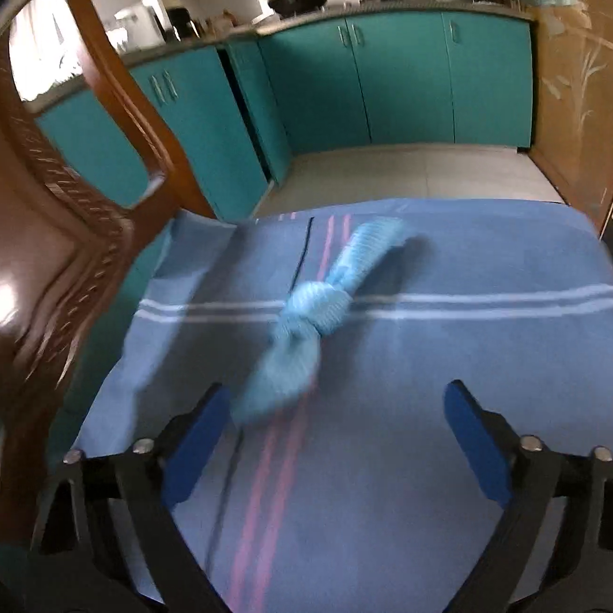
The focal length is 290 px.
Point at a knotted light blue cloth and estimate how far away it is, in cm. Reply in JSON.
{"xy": [315, 311], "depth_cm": 16.6}
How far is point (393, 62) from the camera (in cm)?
93.1
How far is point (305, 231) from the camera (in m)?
0.257
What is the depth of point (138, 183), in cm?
52.6
